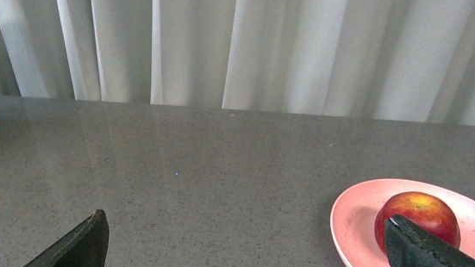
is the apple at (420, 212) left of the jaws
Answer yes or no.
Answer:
No.
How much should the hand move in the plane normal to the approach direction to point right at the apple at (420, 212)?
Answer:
Go 20.8 centimetres to the right and 16.1 centimetres down.
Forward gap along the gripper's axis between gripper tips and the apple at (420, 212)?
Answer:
Around 19.8 centimetres to go.
